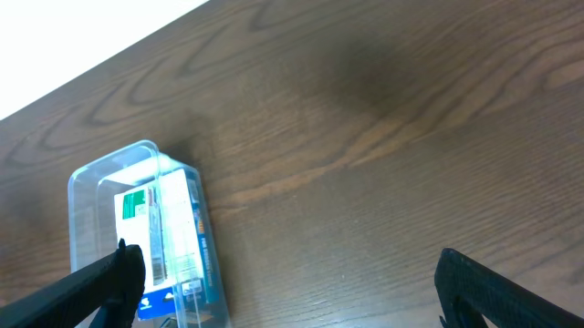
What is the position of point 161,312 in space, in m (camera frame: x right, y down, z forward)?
(-0.154, 0.180, 0.353)

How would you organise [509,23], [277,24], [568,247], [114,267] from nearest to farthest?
1. [114,267]
2. [568,247]
3. [509,23]
4. [277,24]

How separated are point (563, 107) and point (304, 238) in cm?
30.7

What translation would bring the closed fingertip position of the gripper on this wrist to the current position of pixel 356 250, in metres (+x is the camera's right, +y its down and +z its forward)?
(0.076, 0.064, 0.239)

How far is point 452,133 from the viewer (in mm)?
329

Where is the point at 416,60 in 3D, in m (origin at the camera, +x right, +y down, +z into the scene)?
(0.155, -0.125, 0.359)

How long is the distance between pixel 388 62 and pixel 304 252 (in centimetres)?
25.7

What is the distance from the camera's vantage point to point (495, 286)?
69 mm

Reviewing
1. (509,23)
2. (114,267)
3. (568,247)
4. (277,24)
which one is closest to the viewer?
(114,267)

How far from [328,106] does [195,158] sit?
0.660ft

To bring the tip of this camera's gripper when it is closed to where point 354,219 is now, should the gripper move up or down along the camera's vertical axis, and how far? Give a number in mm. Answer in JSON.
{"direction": "down", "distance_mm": 30}

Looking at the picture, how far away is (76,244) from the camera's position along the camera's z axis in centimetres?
33.2

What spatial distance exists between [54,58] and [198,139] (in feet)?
1.027

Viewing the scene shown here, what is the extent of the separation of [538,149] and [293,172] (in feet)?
0.864

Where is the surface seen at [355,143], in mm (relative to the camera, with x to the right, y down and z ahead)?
(80, -23, 360)

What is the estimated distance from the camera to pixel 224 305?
35.9cm

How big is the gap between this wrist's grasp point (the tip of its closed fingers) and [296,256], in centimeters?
26.9

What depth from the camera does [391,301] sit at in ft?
1.023

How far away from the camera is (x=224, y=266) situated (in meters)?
0.377

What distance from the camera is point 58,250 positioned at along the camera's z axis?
46.8 cm

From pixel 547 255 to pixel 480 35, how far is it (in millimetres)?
246

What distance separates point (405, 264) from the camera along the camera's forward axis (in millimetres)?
315

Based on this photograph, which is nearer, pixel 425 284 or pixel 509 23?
pixel 425 284

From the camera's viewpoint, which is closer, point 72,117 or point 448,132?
point 448,132

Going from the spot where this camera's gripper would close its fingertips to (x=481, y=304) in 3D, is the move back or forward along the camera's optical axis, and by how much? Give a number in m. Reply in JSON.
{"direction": "back", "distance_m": 0.021}

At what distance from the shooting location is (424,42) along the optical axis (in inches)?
14.20

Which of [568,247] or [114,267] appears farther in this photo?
[568,247]
